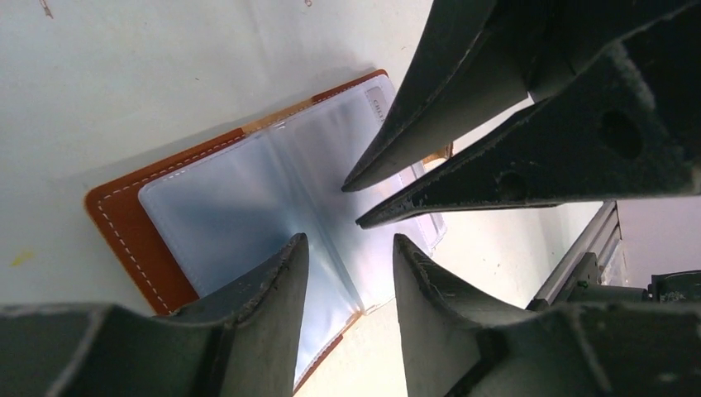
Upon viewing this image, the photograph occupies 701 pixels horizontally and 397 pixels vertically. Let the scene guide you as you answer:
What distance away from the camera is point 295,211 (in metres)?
0.155

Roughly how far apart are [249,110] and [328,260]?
0.076 m

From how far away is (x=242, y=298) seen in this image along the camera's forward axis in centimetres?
8.2

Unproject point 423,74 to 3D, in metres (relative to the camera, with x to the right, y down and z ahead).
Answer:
(0.020, -0.035, 0.097)

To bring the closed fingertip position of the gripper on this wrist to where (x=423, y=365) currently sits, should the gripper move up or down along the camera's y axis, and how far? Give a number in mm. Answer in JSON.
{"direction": "down", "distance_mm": 20}

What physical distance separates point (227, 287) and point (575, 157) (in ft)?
0.270

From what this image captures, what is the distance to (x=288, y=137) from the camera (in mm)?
155

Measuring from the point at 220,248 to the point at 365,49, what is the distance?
135 millimetres

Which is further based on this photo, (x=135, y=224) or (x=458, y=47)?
(x=135, y=224)

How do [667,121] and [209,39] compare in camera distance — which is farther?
[209,39]

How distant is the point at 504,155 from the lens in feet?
0.261

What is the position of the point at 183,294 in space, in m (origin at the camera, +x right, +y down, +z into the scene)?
(-0.057, 0.032, 0.120)

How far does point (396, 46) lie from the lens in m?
0.218

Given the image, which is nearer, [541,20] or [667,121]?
[667,121]

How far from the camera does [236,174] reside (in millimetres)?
137

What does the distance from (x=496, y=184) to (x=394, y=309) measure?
5.12 inches

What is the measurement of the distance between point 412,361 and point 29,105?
0.420 ft

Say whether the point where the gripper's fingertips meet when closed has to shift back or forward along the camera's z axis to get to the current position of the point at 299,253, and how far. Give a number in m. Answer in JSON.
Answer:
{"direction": "back", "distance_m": 0.023}

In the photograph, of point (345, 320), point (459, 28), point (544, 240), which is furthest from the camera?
point (544, 240)

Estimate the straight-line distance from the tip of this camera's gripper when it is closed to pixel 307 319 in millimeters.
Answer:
40

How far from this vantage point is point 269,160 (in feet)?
0.483

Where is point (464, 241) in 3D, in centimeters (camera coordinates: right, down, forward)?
(8.0, 3.0, 25.4)

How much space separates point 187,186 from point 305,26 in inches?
3.85

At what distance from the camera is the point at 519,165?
77 millimetres

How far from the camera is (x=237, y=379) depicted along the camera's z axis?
0.060 m

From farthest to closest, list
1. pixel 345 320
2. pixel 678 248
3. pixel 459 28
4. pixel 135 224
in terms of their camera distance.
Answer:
pixel 678 248 → pixel 345 320 → pixel 135 224 → pixel 459 28

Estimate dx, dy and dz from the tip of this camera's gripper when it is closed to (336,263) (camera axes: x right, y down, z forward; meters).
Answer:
(-0.006, 0.013, 0.020)
